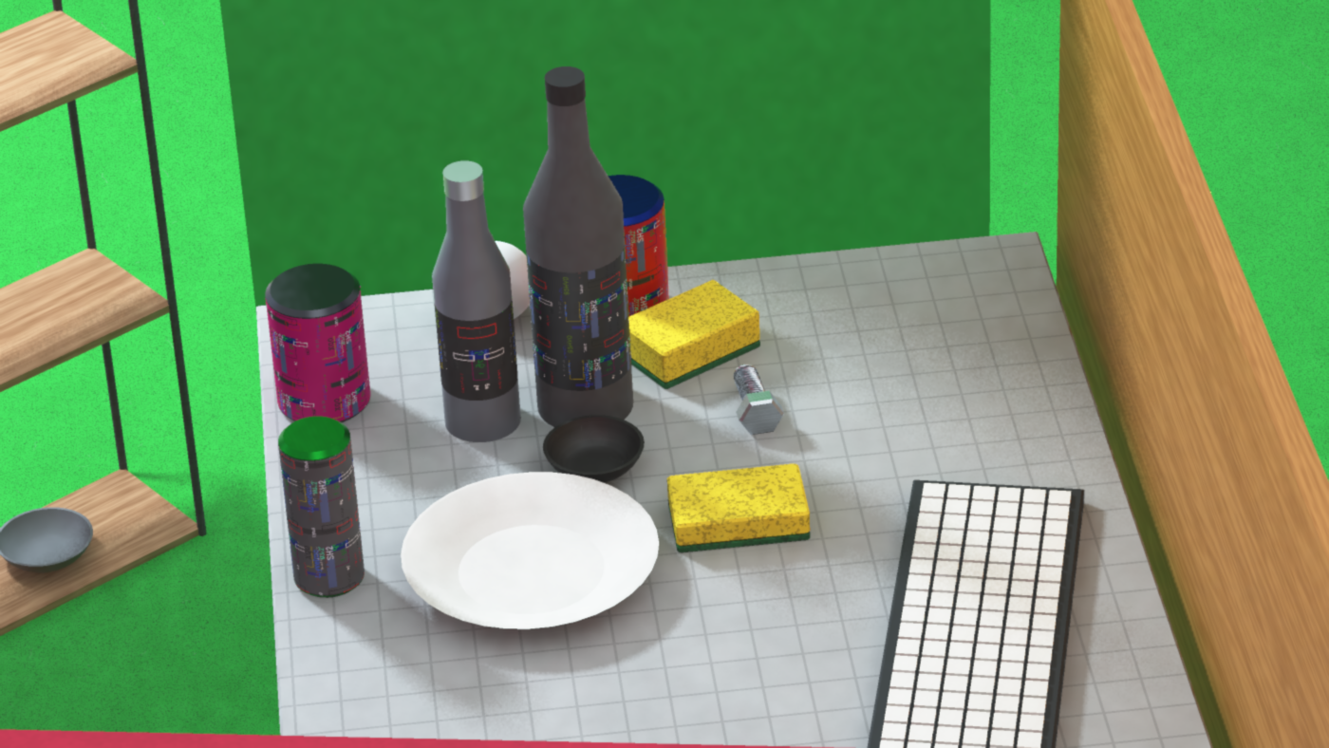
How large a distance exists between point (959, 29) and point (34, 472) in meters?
1.482

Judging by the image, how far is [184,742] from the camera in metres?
0.437

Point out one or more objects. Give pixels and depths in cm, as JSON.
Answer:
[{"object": "sponge", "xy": [738, 508], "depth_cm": 315.7}, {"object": "bolt", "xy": [756, 402], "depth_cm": 326.1}]

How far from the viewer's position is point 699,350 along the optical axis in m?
3.335

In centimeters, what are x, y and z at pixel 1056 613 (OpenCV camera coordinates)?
(28.4, 17.4, 305.3)

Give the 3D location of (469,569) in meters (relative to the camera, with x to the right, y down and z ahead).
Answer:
(-0.146, 0.146, 3.146)

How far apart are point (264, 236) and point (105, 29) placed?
188.0 centimetres

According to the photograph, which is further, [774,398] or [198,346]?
[198,346]

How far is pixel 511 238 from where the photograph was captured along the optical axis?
3785mm

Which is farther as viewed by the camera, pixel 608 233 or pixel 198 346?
pixel 198 346

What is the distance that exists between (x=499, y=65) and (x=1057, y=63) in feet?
6.023

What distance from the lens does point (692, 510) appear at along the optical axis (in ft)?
10.359

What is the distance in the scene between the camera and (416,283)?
3801 mm

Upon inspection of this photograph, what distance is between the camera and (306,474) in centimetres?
306.2

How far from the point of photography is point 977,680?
299.4 cm

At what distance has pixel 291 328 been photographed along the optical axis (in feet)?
10.689

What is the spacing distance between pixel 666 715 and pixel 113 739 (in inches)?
101.33

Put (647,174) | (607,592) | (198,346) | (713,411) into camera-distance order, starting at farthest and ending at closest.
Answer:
(198,346) → (647,174) → (713,411) → (607,592)
